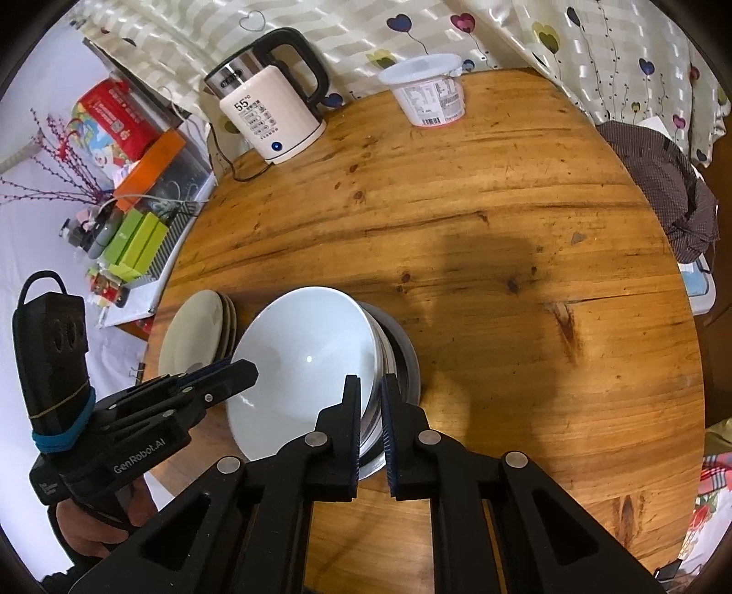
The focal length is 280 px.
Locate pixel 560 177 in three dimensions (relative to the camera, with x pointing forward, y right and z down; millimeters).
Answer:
(211, 197, -135)

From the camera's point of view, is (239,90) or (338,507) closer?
(338,507)

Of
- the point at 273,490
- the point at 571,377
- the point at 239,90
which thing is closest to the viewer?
the point at 273,490

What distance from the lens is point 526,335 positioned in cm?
17.6

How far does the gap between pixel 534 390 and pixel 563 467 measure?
0.193 feet

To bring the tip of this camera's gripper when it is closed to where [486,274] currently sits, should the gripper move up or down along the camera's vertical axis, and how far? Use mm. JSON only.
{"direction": "up", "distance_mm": 65}

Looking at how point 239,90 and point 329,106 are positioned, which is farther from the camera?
point 329,106

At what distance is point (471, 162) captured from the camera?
26.7 centimetres

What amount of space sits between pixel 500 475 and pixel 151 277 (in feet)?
2.374

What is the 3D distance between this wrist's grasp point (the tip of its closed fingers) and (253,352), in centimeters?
9.3

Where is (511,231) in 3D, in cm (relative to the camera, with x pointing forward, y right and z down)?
(21.4, 12.5, -6.8)

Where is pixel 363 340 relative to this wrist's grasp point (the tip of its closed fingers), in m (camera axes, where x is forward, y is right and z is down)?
(0.028, -0.003, -0.020)

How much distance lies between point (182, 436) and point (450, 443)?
4.73 inches

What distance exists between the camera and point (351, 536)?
0.533 feet

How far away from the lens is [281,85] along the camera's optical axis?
35.1 centimetres

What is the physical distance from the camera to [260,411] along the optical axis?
166 millimetres

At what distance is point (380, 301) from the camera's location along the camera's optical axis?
241 mm

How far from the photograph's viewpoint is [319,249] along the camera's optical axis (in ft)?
0.994

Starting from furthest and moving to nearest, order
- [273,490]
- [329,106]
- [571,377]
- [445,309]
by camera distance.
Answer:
[329,106] > [445,309] > [571,377] > [273,490]

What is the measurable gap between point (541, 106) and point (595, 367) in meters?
0.365

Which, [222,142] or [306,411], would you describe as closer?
[306,411]

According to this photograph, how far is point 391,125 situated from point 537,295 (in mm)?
344

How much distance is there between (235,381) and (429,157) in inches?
12.22

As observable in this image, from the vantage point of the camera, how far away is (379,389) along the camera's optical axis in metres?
0.122

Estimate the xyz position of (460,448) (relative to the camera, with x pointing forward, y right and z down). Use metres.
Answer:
(0.072, 0.028, 0.040)

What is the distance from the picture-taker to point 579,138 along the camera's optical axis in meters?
0.217

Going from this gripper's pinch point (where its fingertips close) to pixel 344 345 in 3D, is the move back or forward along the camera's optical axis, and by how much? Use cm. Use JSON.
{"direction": "forward", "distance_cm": 3.8}
